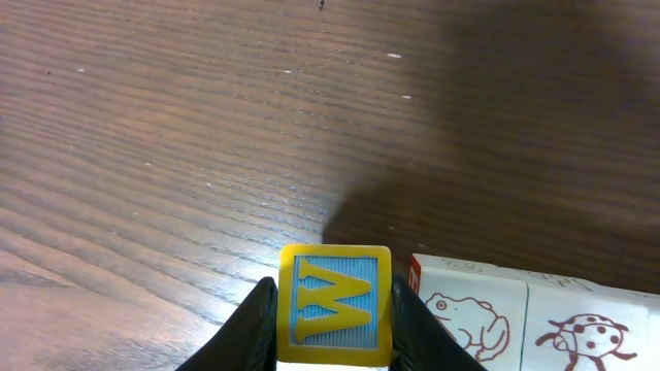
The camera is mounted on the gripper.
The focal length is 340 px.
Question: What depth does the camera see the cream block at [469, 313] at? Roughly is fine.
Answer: About 96 mm.

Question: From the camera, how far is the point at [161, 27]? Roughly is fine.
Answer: About 152 mm.

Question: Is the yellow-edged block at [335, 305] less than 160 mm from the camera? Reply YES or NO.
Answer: YES.

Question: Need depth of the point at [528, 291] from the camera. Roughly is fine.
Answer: About 94 mm.

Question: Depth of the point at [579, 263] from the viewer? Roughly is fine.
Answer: About 120 mm.

